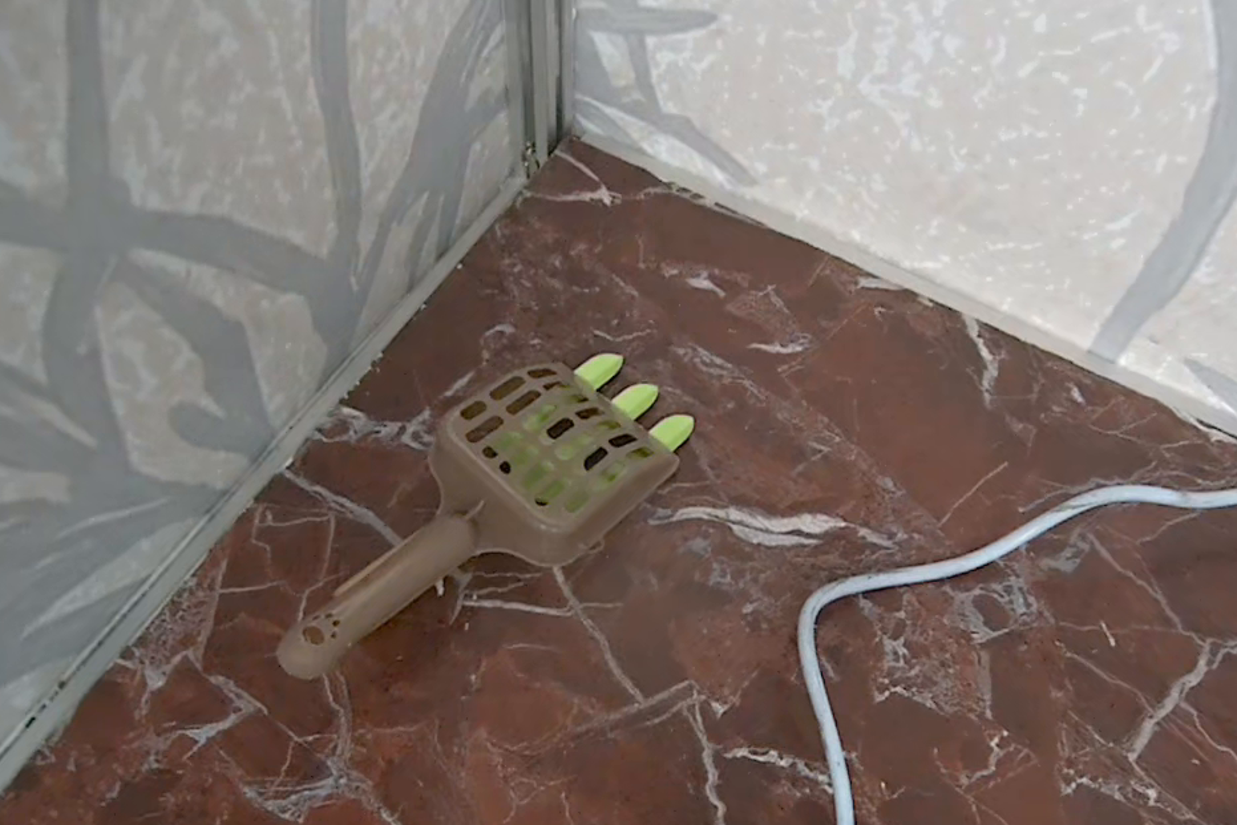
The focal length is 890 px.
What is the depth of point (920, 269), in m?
0.578
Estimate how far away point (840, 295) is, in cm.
53.8
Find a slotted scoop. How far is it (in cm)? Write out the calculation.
Position in the image: (546, 461)
Edges: (292, 630), (654, 389)
Span in the image = sqrt((654 - 292)^2 + (630 - 389)^2) = 435 px
Real span: about 20.9 cm
Depth = focal length * real span / span in the image = 890 * 20.9 / 435 = 42.8 cm
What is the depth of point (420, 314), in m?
0.488
